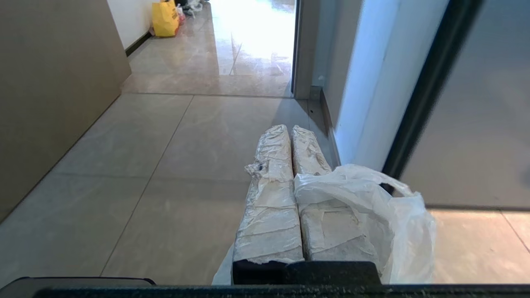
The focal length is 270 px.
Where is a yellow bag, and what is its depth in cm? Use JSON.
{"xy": [160, 21], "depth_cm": 209.8}
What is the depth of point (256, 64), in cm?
179.6
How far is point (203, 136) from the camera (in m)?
1.22
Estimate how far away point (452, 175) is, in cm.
81.4
